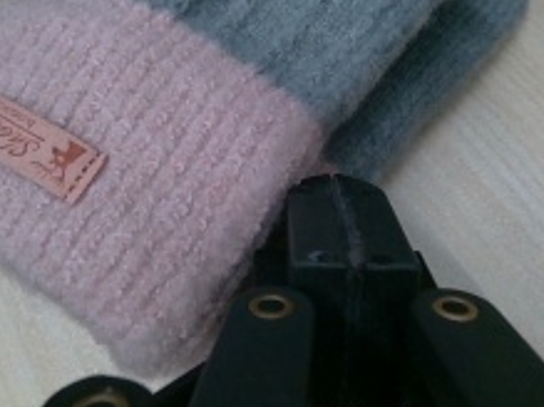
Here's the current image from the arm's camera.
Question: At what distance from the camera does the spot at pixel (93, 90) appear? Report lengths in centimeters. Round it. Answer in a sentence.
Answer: The distance from the camera to the spot at pixel (93, 90) comes out to 10 centimeters.

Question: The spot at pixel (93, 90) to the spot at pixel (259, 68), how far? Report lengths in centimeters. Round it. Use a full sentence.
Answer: Taking depth into account, the spot at pixel (93, 90) and the spot at pixel (259, 68) are 3 centimeters apart.

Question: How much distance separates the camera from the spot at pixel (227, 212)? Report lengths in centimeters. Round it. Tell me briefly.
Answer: The depth of the spot at pixel (227, 212) is 10 centimeters.

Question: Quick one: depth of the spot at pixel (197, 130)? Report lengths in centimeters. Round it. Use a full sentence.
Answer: The z-distance from the camera to the spot at pixel (197, 130) is 10 centimeters.

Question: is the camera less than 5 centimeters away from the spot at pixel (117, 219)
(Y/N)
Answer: N

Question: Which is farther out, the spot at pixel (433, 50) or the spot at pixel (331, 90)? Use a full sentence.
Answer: Measured from the camera, the farther of the spot at pixel (433, 50) and the spot at pixel (331, 90) is the spot at pixel (433, 50).

